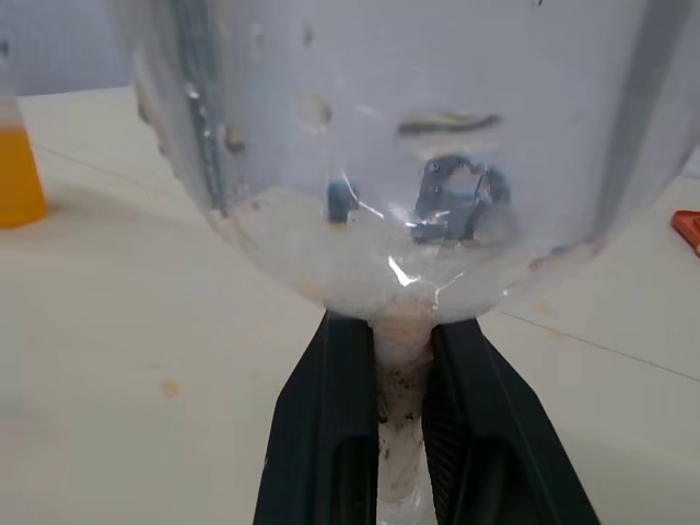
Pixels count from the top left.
Please tell me the depth of the surface at (393, 371) as seen from the camera.
0.074 m.
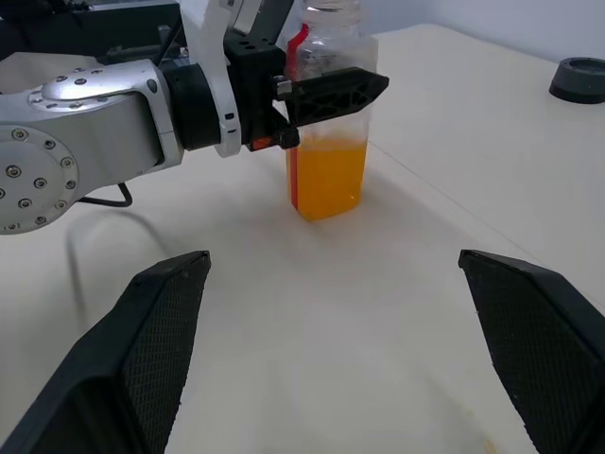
Please tell me the depth of the surface at (135, 167) as seen from the camera.
0.204 m.
